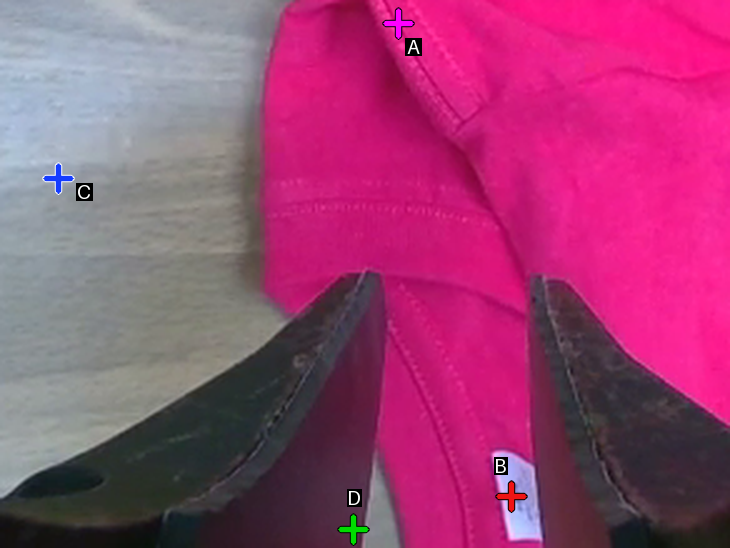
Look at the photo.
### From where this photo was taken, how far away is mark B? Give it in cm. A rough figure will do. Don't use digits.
Twenty-seven centimetres.

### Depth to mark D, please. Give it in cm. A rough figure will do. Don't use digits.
Twelve centimetres.

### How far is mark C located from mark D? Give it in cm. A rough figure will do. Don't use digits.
Fifteen centimetres.

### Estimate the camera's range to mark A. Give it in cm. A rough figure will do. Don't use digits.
Twenty-two centimetres.

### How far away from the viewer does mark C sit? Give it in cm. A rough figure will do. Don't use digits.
Twenty-four centimetres.

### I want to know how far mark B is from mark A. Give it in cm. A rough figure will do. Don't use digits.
Thirteen centimetres.

